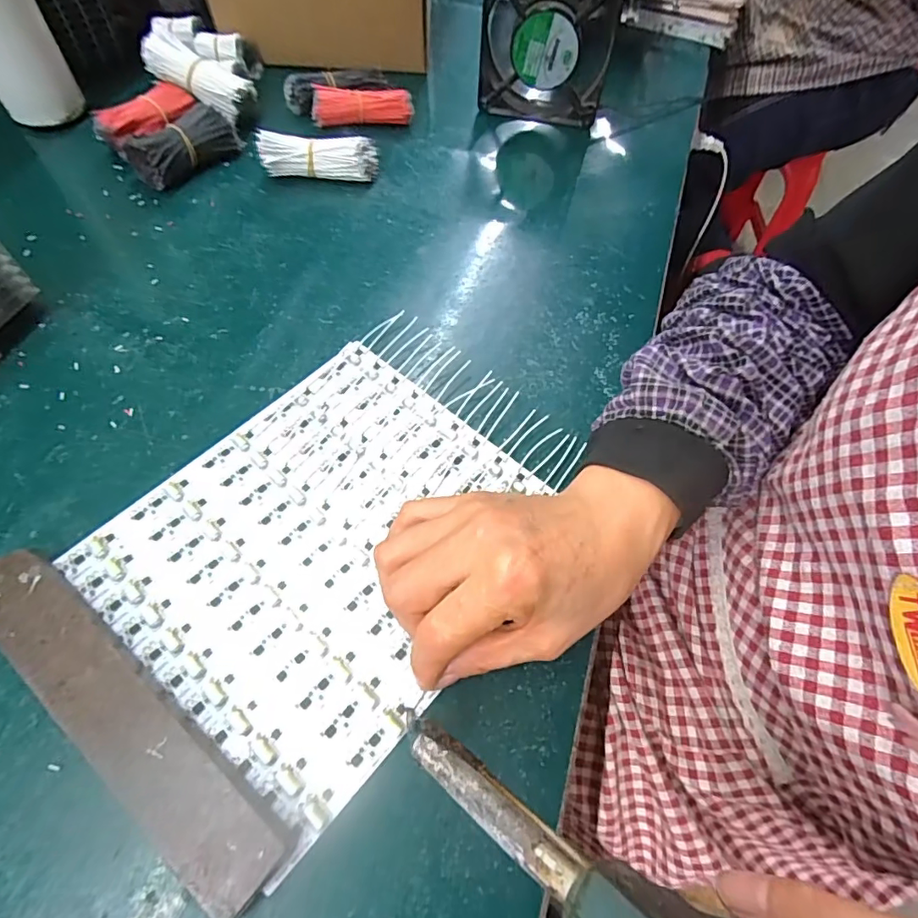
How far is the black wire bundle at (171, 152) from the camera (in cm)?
45.2
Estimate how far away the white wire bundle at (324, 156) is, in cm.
45.7
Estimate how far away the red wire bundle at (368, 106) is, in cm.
49.4
